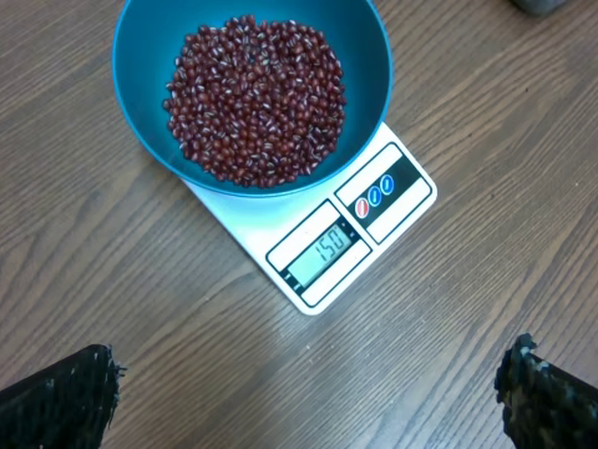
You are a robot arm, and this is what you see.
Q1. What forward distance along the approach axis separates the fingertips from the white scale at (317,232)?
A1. 208 millimeters

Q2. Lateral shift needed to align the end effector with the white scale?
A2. 2 millimeters right

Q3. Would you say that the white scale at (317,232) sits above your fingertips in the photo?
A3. yes

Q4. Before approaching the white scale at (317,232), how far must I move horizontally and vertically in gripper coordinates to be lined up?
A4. 2 millimeters right, then 71 millimeters down

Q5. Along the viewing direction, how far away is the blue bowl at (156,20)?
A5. 261 millimeters

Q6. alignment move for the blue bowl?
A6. 103 millimeters left, then 77 millimeters up

